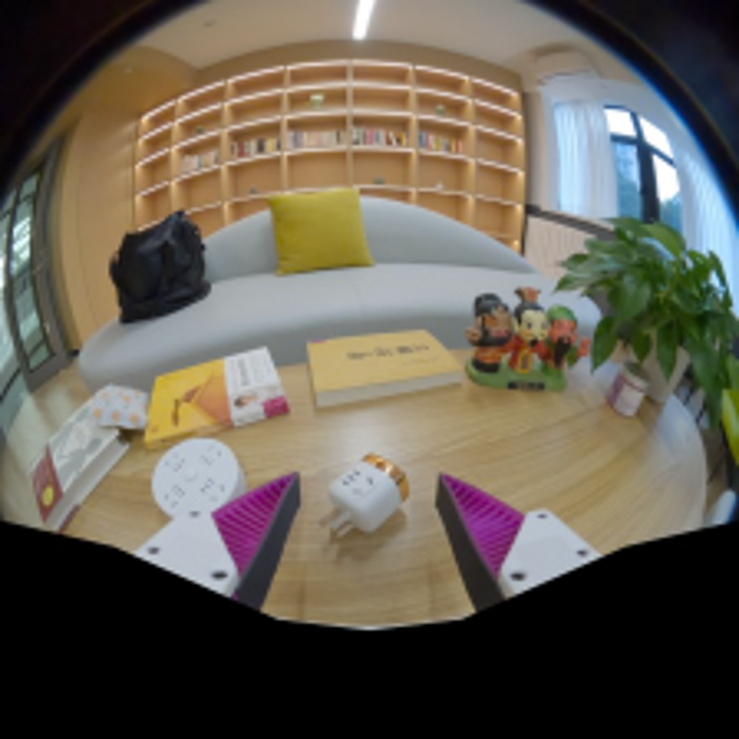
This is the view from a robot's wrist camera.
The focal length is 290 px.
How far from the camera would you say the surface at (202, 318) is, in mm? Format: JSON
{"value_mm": 731}
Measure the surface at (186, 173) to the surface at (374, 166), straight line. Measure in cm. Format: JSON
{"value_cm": 179.3}
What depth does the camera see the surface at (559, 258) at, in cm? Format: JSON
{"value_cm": 208.0}
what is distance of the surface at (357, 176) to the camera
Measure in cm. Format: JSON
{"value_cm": 217.4}
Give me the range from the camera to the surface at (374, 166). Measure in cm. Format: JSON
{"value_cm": 214.6}
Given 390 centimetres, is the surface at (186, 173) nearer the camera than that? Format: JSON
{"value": true}
